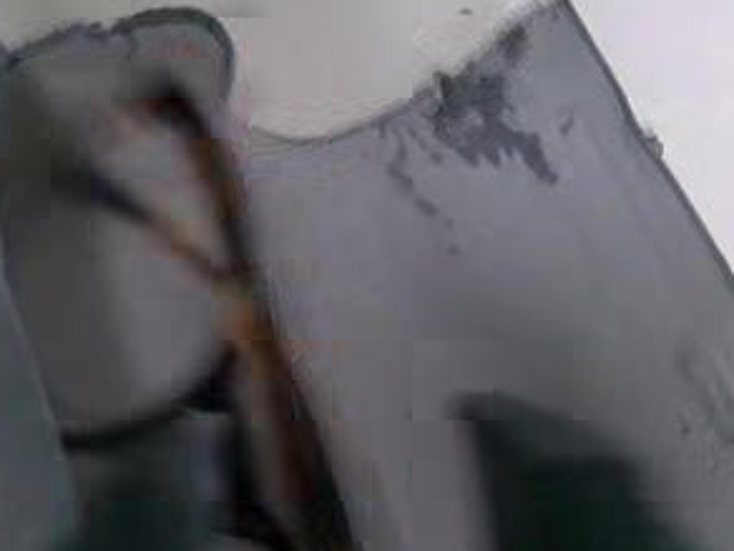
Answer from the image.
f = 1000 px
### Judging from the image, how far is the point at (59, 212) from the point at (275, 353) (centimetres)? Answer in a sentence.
The segment joining the point at (59, 212) and the point at (275, 353) has a length of 3.6 centimetres.

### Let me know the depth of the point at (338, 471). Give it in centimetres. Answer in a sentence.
The point at (338, 471) has a depth from the camera of 12.7 centimetres.

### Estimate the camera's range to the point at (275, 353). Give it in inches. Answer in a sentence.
Along the camera's viewing axis, the point at (275, 353) is 5.4 inches out.

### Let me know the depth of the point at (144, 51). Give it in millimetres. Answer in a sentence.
The range from the camera to the point at (144, 51) is 152 millimetres.

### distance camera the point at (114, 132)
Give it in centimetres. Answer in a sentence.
The point at (114, 132) sits 14.3 centimetres from the camera.

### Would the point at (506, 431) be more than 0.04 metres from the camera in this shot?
Yes

